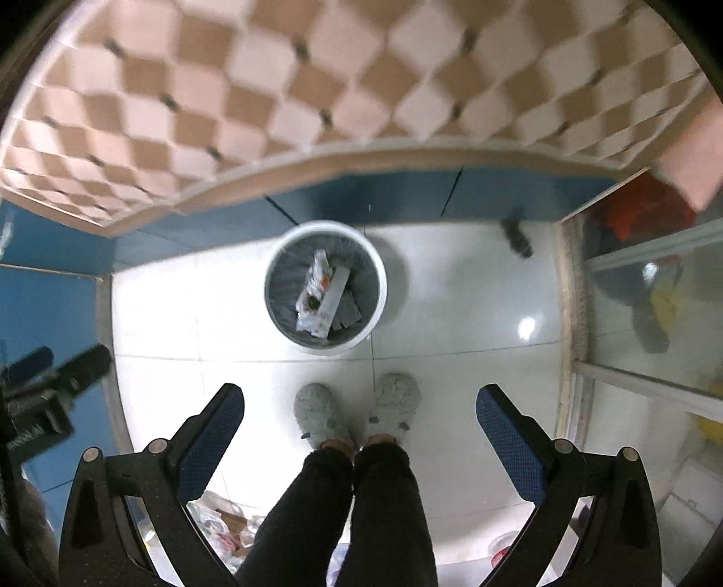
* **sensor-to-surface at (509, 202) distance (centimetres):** 52.5
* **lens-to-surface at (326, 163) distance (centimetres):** 27.2
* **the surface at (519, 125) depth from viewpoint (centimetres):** 19.0
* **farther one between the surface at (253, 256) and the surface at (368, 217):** surface at (253, 256)
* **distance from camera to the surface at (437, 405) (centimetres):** 72.0
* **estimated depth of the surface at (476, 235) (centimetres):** 70.9
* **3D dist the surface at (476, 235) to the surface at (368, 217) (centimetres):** 31.0
